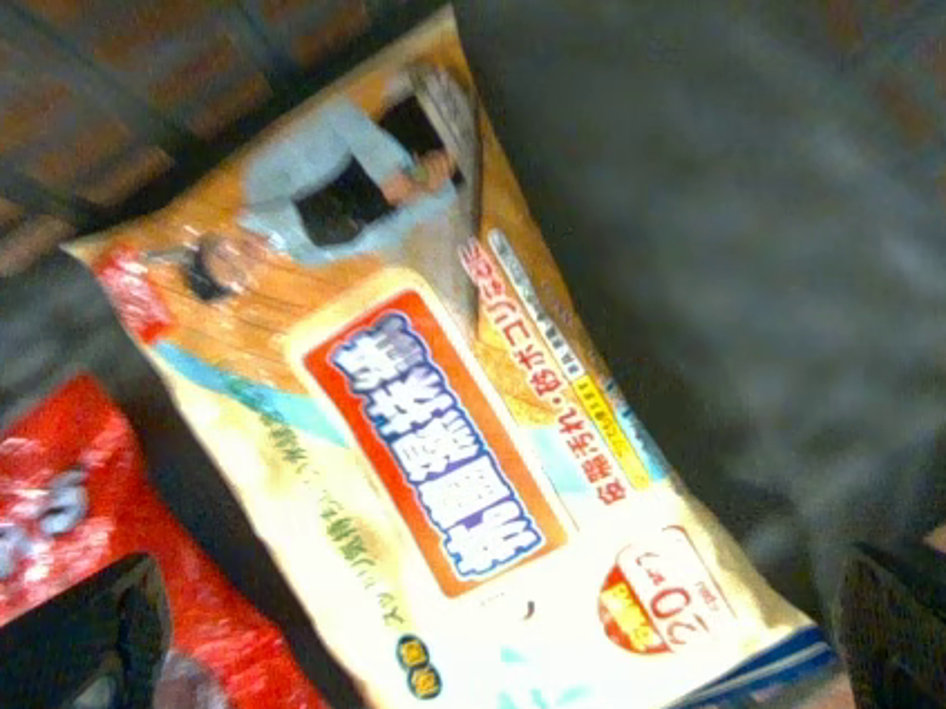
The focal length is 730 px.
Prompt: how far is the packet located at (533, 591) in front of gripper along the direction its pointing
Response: approx. 0.089 meters

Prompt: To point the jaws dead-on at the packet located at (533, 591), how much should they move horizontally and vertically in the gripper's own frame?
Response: 0.008 meters right, then 0.091 meters down

